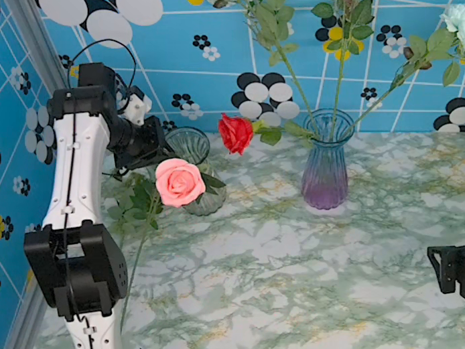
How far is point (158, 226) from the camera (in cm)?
106.8
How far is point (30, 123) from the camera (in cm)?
104.1
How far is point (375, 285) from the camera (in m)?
0.98
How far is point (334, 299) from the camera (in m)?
0.96
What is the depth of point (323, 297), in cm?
96.4
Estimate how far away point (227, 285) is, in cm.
98.1
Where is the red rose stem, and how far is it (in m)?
(273, 134), 0.884 m
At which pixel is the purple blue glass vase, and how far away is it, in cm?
(326, 173), 107.7 cm
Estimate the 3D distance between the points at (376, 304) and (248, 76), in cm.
57.7
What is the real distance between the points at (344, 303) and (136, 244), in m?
0.44
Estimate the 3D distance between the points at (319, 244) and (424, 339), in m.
0.28
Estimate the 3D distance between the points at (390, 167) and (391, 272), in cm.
28.7
